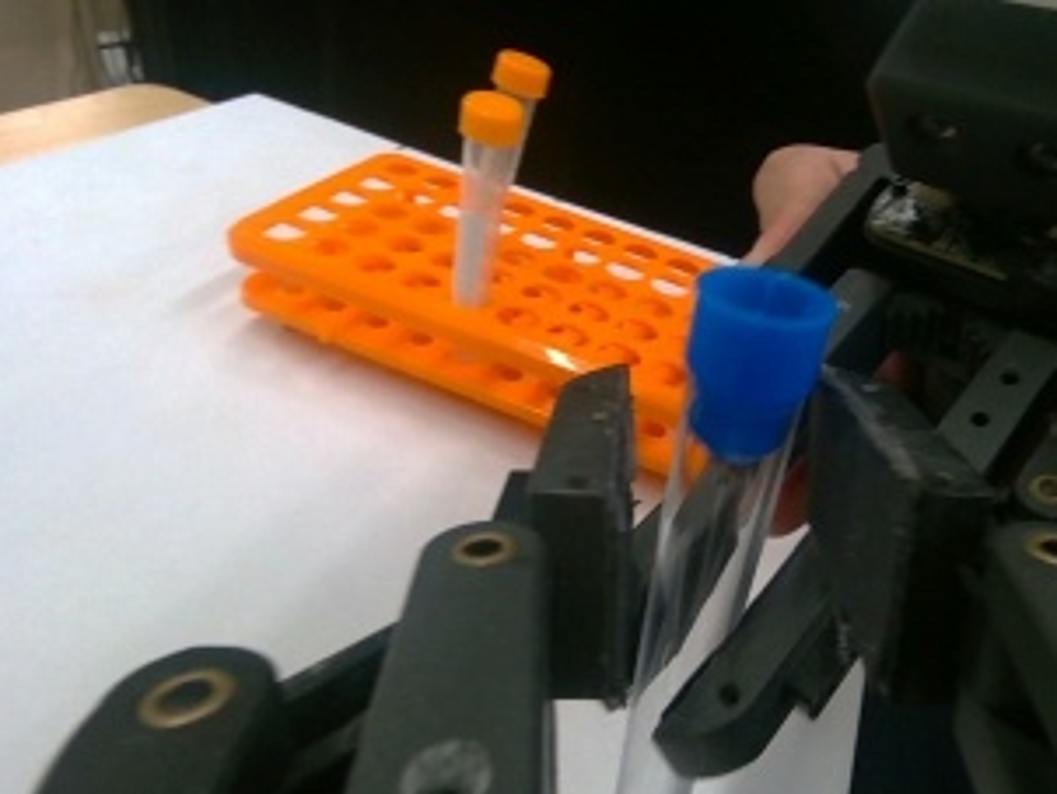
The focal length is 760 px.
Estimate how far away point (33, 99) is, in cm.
154.4
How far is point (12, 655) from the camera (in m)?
0.21
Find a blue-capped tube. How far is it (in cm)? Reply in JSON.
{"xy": [708, 505], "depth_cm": 10.2}
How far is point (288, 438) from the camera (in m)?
0.30
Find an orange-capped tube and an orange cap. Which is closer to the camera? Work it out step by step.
Orange-capped tube: pixel (491, 113), depth ≈ 25.5 cm
Orange cap: pixel (523, 75), depth ≈ 29.6 cm
Comparison: 25.5 < 29.6
Closer: orange-capped tube
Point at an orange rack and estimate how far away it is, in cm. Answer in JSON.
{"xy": [348, 246], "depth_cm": 32.8}
